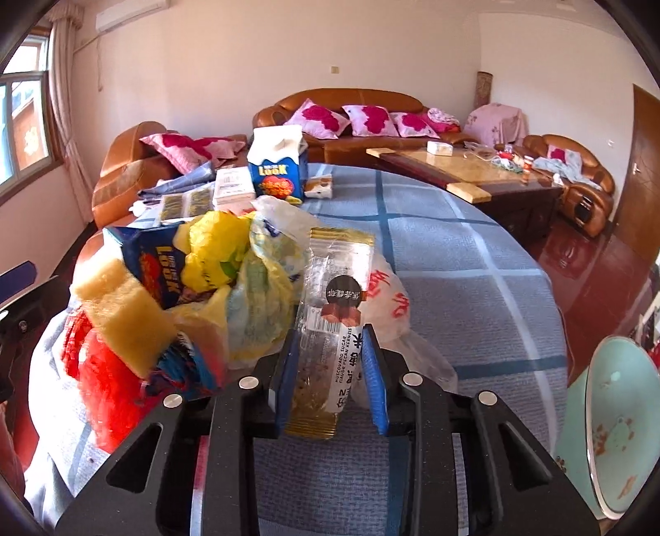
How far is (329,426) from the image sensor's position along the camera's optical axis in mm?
103

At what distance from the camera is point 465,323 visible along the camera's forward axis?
0.163 m

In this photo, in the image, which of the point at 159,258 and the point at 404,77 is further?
the point at 404,77

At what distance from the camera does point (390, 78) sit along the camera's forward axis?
2294 millimetres

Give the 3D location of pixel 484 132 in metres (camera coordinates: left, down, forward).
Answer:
(-2.016, -1.764, 2.434)

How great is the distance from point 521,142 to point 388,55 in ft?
6.660

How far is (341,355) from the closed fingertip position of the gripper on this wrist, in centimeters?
2.0

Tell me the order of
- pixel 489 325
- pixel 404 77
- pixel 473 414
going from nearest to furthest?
pixel 473 414, pixel 489 325, pixel 404 77

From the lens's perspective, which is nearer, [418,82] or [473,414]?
[473,414]

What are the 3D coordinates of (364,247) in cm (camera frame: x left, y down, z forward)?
(-1.7, -1.0, 11.2)

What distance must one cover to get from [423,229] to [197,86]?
268.6 centimetres

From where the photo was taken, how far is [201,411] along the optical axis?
0.064m

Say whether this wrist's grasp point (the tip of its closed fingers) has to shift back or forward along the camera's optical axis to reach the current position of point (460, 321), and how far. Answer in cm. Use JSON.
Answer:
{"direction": "forward", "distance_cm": 3.6}

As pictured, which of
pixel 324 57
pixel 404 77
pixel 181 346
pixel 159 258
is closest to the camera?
pixel 181 346

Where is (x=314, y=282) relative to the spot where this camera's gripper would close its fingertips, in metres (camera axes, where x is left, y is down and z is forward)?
(0.006, -0.032, -0.017)

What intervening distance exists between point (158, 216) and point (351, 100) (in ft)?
7.943

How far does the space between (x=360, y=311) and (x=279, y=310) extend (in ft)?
0.161

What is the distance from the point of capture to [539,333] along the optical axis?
14.0 cm

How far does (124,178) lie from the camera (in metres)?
0.909

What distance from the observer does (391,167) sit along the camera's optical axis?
47.06 inches

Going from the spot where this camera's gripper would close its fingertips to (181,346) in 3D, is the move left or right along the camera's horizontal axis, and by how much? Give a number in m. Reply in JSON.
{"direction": "left", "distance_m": 0.062}

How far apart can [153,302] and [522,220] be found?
4.950 ft

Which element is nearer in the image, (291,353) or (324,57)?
(291,353)

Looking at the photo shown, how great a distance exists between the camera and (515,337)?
144 millimetres

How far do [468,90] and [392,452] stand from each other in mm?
4279

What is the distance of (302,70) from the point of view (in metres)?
2.014

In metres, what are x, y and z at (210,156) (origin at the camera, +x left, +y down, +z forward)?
(0.765, -0.756, 1.440)
